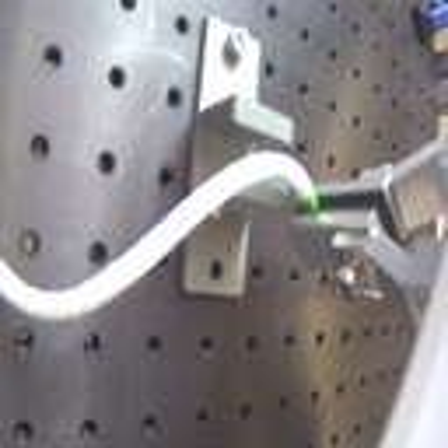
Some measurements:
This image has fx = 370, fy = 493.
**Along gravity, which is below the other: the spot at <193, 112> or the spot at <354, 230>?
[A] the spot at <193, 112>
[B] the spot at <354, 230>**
A

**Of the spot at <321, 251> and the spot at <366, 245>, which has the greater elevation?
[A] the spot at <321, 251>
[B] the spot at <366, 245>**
B

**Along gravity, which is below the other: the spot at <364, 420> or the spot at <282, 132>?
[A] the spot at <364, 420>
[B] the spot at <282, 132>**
A

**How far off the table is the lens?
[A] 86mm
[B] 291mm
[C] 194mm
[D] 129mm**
D

